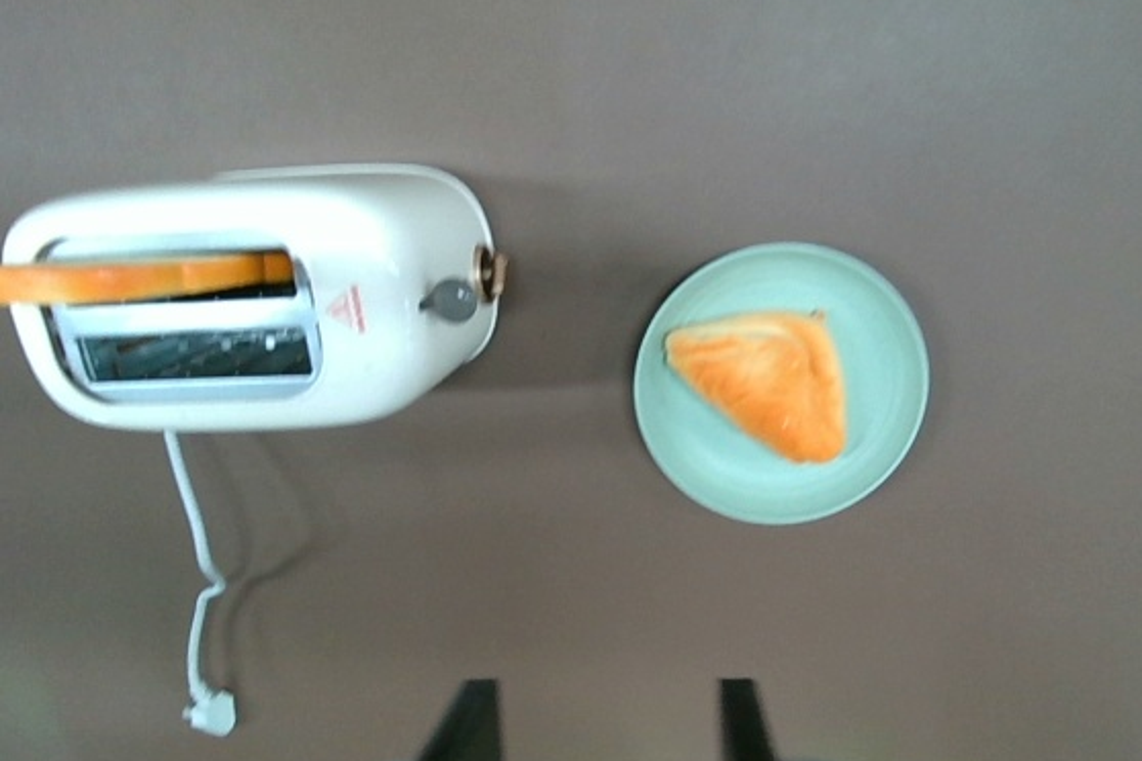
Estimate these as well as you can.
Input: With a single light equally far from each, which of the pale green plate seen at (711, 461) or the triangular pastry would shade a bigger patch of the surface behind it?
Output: The pale green plate
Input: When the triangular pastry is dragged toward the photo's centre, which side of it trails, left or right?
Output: Right
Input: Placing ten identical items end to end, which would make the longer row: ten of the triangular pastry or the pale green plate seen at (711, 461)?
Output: The pale green plate
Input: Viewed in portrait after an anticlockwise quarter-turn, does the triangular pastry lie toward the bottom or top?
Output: Top
